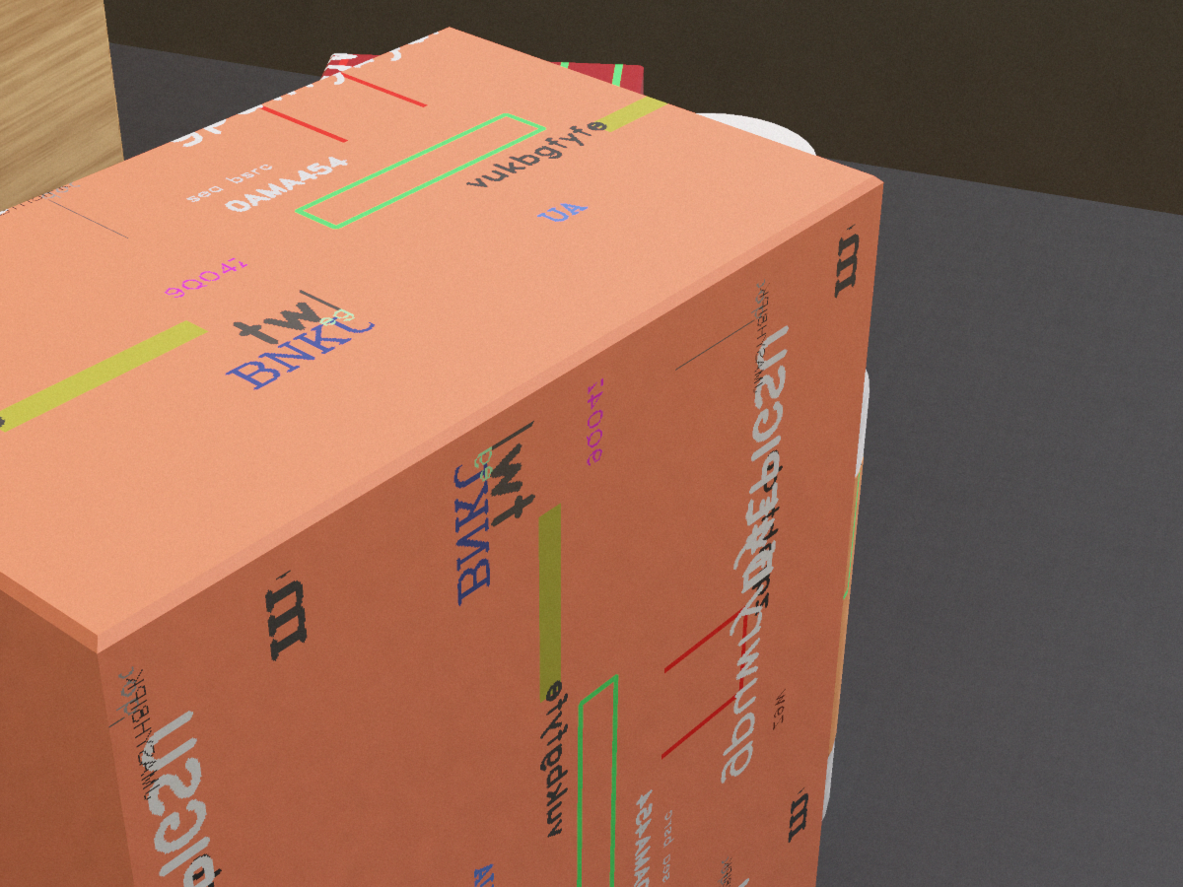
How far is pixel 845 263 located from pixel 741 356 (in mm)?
18

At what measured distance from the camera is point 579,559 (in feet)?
0.634

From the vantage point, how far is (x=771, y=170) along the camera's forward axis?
8.36 inches

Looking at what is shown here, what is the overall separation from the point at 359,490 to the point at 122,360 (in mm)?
30

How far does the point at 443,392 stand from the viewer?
17.6 cm

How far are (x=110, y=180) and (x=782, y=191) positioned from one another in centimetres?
6.9

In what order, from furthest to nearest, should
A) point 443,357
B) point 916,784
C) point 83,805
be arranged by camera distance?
point 916,784, point 443,357, point 83,805

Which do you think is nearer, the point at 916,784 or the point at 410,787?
the point at 410,787

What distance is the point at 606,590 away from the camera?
0.654ft

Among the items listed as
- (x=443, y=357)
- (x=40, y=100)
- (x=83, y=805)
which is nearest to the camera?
(x=83, y=805)

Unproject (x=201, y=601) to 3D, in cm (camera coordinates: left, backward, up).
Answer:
(2.9, -15.4, -1.2)

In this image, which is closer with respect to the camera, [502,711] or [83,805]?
[83,805]

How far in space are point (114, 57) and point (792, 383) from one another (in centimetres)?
46.1

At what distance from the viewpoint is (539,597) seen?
0.190m

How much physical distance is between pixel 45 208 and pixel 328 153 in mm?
30

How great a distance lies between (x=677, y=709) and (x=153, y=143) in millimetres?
397

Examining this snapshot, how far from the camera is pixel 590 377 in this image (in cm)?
18.3

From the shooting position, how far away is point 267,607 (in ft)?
0.525

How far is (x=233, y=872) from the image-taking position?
6.67 inches

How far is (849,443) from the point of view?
0.749 ft

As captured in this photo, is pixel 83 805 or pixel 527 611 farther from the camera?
pixel 527 611

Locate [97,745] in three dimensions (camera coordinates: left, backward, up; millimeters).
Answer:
(37, -154, -23)

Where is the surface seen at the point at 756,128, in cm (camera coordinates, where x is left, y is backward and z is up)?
(-2.4, -30.2, 4.7)
